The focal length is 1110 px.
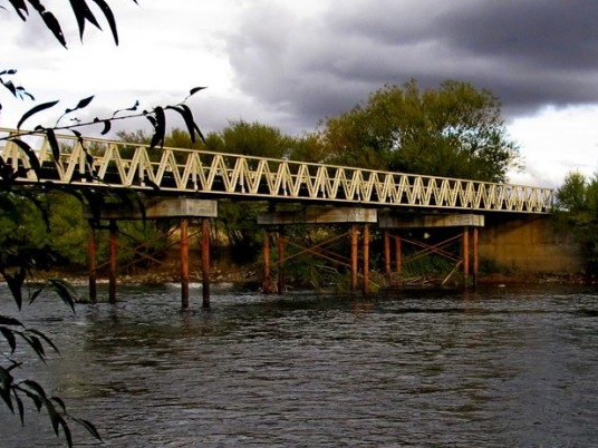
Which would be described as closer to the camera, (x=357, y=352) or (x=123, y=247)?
(x=357, y=352)

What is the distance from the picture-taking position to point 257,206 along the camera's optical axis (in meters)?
80.1

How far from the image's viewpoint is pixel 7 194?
445 centimetres

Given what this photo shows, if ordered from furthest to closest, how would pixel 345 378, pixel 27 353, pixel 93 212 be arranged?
pixel 27 353 > pixel 345 378 > pixel 93 212

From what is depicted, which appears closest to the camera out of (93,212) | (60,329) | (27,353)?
(93,212)

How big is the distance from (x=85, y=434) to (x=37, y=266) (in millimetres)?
10007

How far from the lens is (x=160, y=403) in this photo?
16571mm

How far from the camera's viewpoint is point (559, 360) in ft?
69.7

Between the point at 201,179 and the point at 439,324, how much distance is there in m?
13.0

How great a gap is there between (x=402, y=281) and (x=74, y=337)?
122 feet

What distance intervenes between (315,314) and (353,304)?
22.7 feet

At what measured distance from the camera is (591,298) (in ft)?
155

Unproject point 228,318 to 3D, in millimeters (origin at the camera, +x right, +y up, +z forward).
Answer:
(-2285, -3089, 36481)

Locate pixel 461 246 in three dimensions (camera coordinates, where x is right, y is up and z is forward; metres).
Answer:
(11.00, -1.54, 74.66)

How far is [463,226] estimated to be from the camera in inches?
2491

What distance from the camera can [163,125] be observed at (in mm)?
4048

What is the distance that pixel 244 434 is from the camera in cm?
1377

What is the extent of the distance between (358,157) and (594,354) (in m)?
56.2

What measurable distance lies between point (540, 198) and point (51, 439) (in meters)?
64.1

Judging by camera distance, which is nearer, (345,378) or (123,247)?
(345,378)

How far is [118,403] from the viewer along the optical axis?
1664 centimetres

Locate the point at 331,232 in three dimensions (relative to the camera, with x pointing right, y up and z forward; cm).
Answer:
(221, -57, 7349)

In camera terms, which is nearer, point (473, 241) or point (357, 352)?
point (357, 352)
